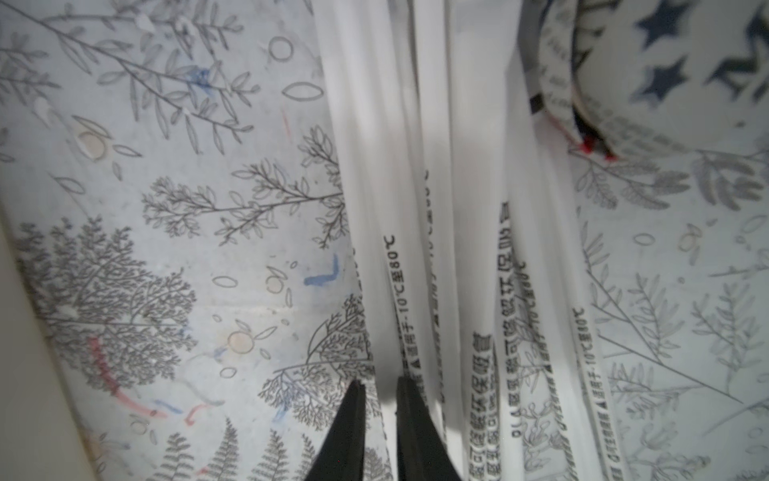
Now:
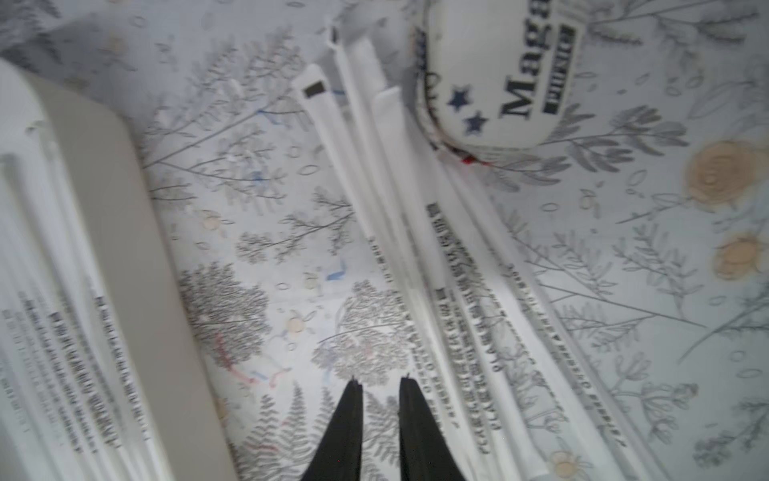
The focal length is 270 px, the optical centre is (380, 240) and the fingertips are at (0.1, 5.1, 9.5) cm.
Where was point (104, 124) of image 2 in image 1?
out of view
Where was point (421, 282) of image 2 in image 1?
[455, 317]
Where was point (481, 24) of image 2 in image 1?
out of view
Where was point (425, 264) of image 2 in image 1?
[468, 292]
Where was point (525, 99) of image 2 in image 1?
[754, 60]
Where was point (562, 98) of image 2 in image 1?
out of view
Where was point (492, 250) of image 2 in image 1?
[564, 286]
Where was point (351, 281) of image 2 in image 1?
[344, 291]
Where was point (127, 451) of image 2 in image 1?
out of view
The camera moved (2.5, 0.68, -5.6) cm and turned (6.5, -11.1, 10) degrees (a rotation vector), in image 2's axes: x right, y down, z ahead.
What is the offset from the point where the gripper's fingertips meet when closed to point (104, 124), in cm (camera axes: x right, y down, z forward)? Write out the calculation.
Same point in image 1: out of view, so can't triangulate
Depth by eye: about 13.2 cm
Right of the camera: about -13.5 cm
Down from the camera: about -5.3 cm
Offset = (right, down, depth) - fingertips = (-13.5, -5.3, 13.2) - (0.1, 5.1, 9.5) = (-13.6, -10.4, 3.7) cm
Between the fingers? no
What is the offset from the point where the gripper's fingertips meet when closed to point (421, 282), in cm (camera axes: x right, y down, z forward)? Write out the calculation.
Same point in image 1: (455, 317)
Lens distortion: small
Corrected for the turn = (455, 317) rotated by (-6.5, 11.1, -10) degrees = (537, 338)
Disparity in x = 537 - 421 = 116 px
Pixels from centre = 537 - 380 = 157 px
Depth = (focal length * move right - pixels from centre * move ahead) / disparity = (270 * 2.5 - 157 * (-5.6)) / 116 = (675 - (-879.2)) / 116 = 1554.2 / 116 = 13.4 cm
Right of the camera: about 2.0 cm
Down from the camera: about 1.9 cm
Offset = (right, down, depth) - fingertips = (2.0, 1.9, 13.4) - (0.1, 5.1, 9.5) = (1.9, -3.2, 3.9) cm
Between the fingers? no
